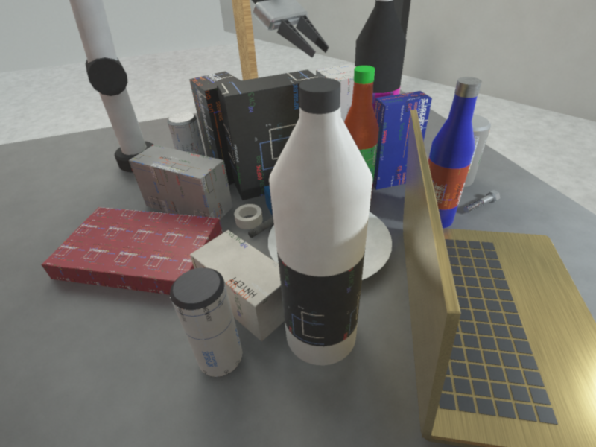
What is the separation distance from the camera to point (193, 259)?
1.580 feet

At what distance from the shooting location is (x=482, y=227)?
601 millimetres

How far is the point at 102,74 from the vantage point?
0.658m

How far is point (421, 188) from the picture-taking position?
36.5 centimetres

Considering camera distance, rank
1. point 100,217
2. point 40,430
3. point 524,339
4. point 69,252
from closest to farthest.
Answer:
point 40,430 → point 524,339 → point 69,252 → point 100,217

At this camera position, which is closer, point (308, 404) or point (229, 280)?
point (308, 404)

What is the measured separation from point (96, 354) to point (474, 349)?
17.97 inches

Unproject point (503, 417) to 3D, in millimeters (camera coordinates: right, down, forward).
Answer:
(205, 194, 364)

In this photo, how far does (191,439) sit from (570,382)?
40.3 centimetres

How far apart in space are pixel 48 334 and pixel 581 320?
26.53 inches

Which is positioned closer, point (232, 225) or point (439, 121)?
point (232, 225)

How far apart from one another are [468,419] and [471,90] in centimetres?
38.7

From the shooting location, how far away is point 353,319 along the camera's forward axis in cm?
39.8

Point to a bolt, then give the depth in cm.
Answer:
[483, 201], 63.2 cm

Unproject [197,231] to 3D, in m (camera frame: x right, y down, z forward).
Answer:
(-0.158, 0.012, 0.574)

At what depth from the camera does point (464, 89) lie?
0.475 metres

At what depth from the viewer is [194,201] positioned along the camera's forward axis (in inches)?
24.07

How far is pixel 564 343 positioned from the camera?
42.3 cm

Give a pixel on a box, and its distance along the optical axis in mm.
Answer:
[259, 125], 610 mm

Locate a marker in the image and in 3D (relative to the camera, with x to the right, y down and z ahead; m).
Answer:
(261, 227), at (-0.062, 0.007, 0.609)
